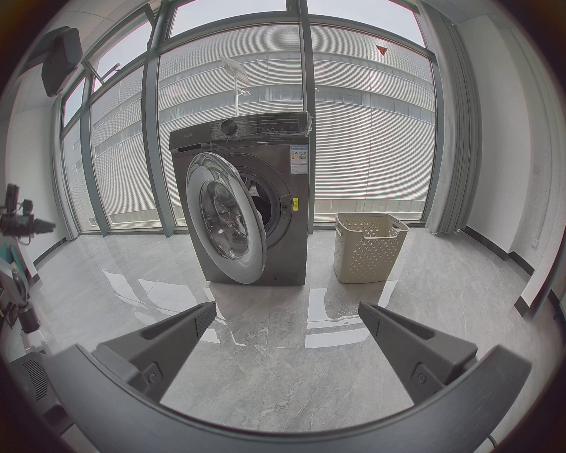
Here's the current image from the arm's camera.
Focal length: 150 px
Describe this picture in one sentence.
A dark front-loading washing machine with its round door open stands beside a beige plastic basket in front of tall windows, with two dark gripper jaws in the foreground.
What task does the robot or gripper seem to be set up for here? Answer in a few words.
Doing laundry
In this photo, does the basket at <368, 248> lie less than 0.5 metres from the point the shot was taken from? (yes/no)
no
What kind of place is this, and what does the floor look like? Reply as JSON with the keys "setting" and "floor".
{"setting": "indoor room with large windows", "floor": "shiny grey marble-look tiles"}
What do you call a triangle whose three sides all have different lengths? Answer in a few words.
A scalene triangle
